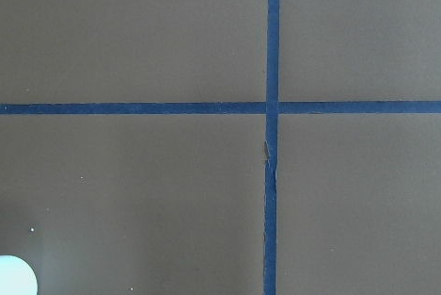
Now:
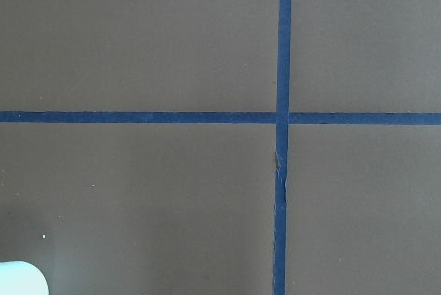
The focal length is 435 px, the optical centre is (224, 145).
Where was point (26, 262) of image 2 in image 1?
[14, 256]
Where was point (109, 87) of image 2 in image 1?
[96, 78]
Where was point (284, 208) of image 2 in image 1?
[275, 199]
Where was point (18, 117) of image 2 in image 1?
[4, 109]
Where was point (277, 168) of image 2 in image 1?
[268, 158]
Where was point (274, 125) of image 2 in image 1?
[263, 115]
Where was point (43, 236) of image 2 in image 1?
[31, 229]
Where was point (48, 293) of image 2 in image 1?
[37, 287]
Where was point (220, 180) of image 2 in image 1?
[210, 171]
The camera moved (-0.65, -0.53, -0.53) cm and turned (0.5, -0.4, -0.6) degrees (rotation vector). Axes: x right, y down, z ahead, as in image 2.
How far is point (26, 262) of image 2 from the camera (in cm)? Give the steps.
Match in image 1: (14, 256)
Lens distortion: small
Without the rotation = (14, 256) rotated by (-0.5, 0.4, 0.6) degrees = (16, 257)
Shift in x = 16 - 26 = -10 px
Pixels from centre = 16 - 224 = -208 px
Depth = (focal length × move right - pixels from centre × move ahead) / shift = (435 × (-0.65) - (-208) × (-0.53)) / (-10) = (-282.75 - 110.24) / (-10) = -392.99 / (-10) = 39.3 cm
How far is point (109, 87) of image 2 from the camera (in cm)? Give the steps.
Match in image 1: (96, 78)
Lens distortion: small
Without the rotation = (96, 78) rotated by (-0.5, 0.4, 0.6) degrees = (100, 81)
Shift in x = 100 - 109 = -9 px, too small to triangulate
Depth by eye ≈ 39.9 cm
